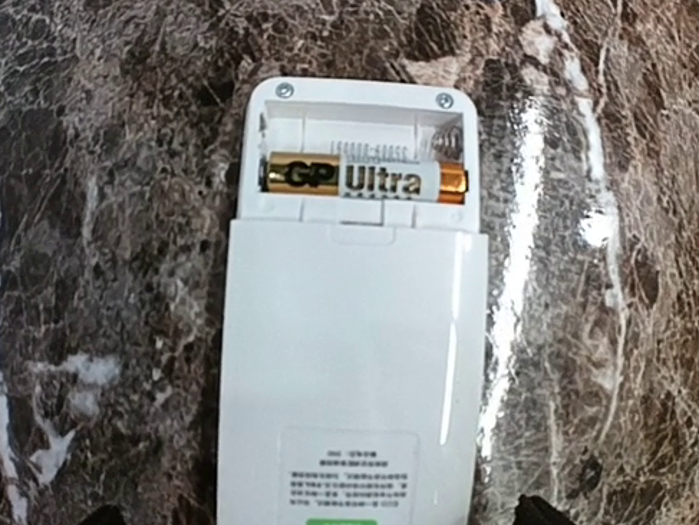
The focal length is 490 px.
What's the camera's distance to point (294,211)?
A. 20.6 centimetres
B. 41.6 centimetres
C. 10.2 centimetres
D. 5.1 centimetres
C
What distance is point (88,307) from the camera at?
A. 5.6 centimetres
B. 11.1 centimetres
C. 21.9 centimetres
B
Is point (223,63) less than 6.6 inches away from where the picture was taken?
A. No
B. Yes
B
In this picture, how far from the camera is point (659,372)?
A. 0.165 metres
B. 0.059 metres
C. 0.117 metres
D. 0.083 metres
C
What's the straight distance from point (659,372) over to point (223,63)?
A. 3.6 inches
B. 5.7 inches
B
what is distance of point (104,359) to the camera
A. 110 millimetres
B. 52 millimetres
A
